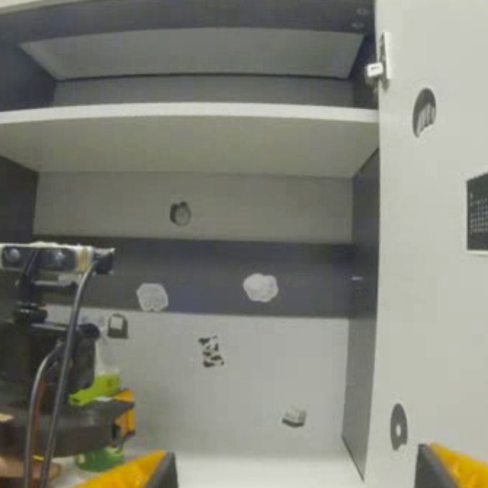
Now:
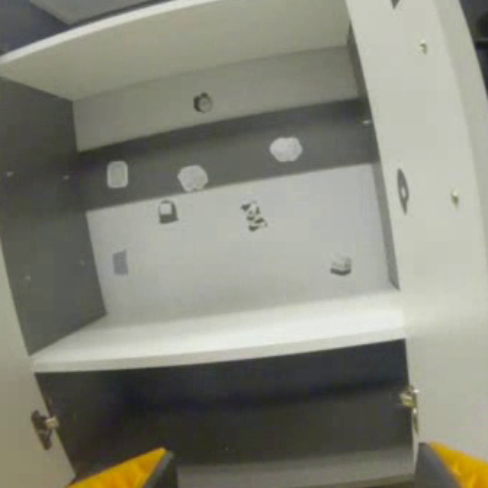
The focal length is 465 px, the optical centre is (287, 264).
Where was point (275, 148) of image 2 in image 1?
[249, 284]
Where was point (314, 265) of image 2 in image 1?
[266, 414]
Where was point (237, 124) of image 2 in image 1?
[213, 247]
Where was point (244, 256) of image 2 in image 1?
[193, 392]
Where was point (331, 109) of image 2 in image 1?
[319, 252]
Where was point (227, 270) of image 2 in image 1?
[169, 404]
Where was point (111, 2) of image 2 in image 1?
[109, 67]
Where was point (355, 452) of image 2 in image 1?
out of view
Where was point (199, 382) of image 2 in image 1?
out of view
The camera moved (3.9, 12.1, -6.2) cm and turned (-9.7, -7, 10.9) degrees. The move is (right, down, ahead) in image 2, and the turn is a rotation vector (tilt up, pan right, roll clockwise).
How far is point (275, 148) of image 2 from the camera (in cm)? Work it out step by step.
In image 1: (249, 284)
Lens distortion: too large to triangulate
Depth by eye ~ 66.9 cm
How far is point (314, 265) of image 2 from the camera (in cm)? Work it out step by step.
In image 1: (266, 414)
Lens distortion: too large to triangulate
Depth by eye ~ 69.5 cm
